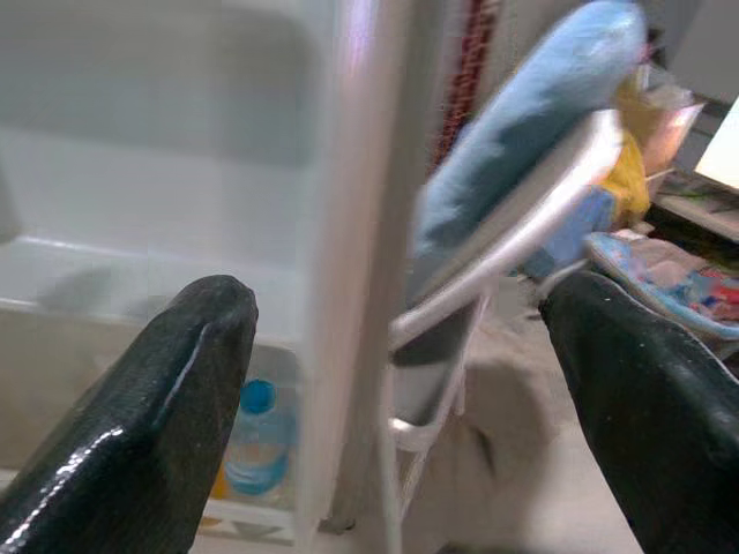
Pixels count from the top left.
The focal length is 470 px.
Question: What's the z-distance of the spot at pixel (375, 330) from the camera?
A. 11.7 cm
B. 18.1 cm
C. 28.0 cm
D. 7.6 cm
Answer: C. 28.0 cm

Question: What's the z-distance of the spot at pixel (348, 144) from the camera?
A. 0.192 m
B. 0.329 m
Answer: A. 0.192 m

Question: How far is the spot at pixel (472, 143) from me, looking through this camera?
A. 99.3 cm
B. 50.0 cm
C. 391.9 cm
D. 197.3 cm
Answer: B. 50.0 cm

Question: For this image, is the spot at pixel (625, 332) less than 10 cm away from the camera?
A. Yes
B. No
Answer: A. Yes

